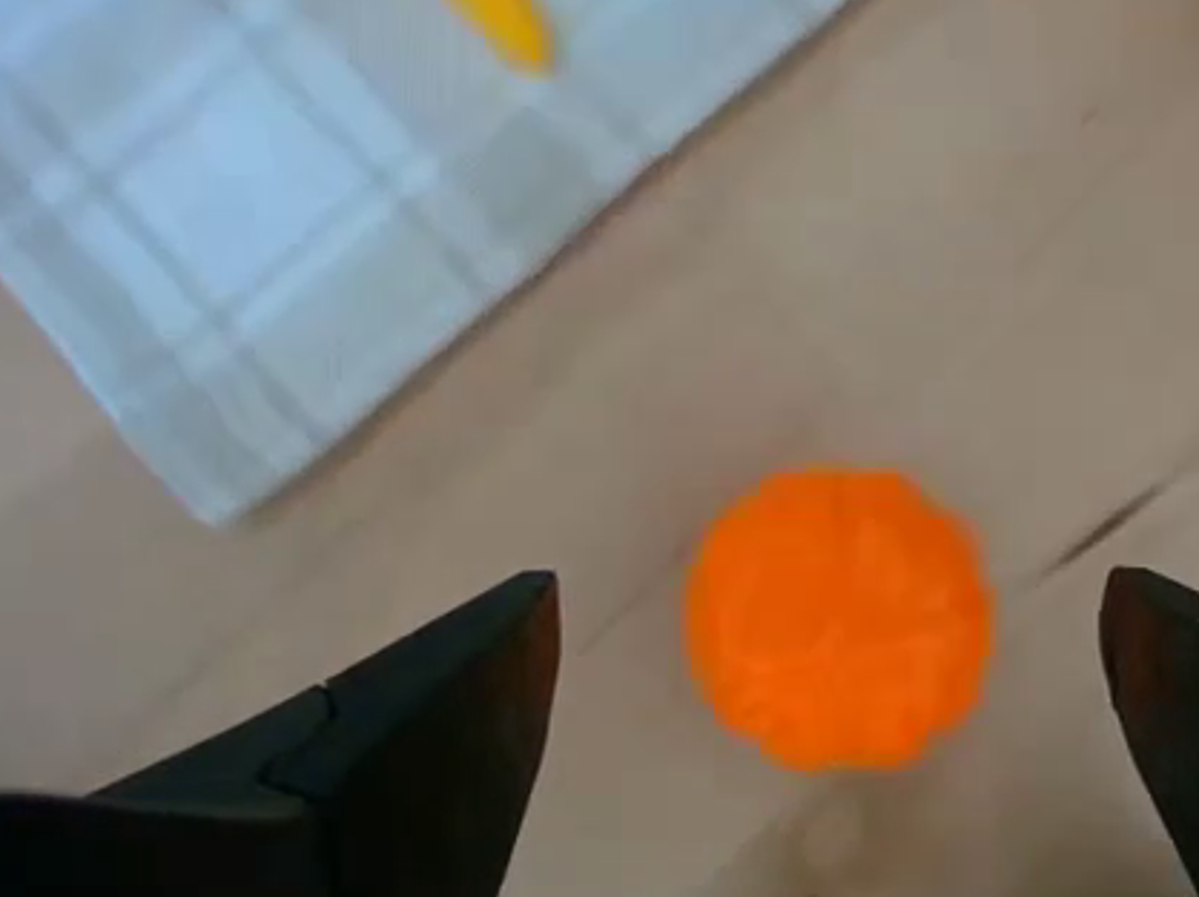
> For this image, determine the depth of the ridged round orange toy fruit. (Unit: inches) Return JSON.
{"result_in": 5.4}
> will need to grip the ridged round orange toy fruit, how wide is it
(Unit: inches) Return JSON.
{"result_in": 1.9}
